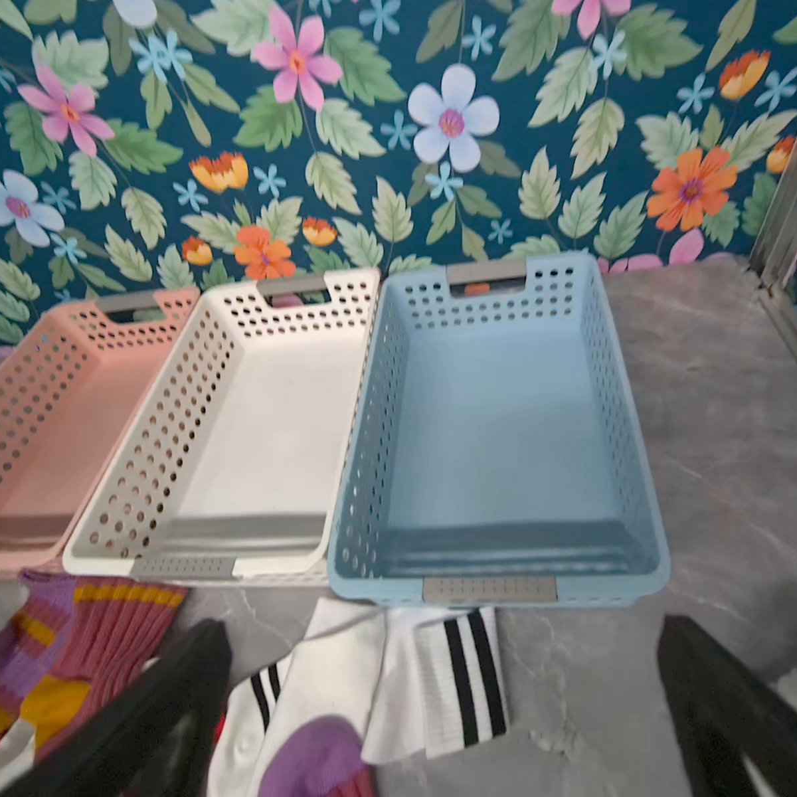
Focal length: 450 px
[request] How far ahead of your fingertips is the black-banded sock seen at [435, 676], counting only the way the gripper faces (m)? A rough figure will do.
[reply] 0.14 m.
